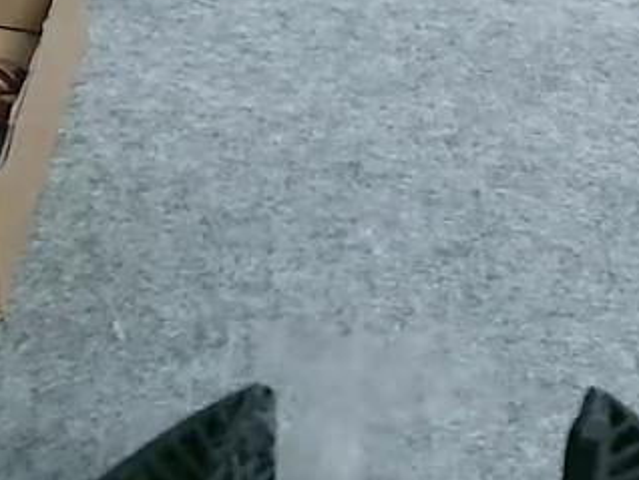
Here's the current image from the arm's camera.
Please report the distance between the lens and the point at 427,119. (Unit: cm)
35.6 cm
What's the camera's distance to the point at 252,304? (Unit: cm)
27.0 cm
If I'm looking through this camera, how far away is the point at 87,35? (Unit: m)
0.362 m
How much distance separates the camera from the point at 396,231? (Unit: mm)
304 mm
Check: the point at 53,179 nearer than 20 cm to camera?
No
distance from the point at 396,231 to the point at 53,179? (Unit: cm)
11.5 cm
